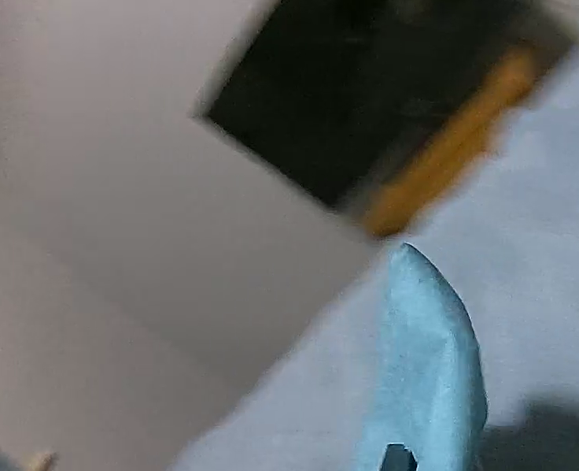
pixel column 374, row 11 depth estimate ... 48 in
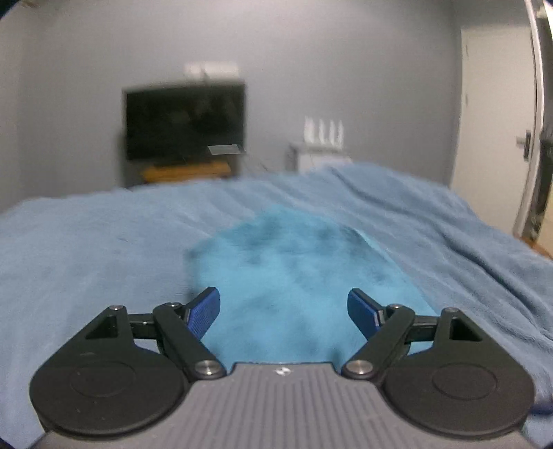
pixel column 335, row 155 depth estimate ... 68 in
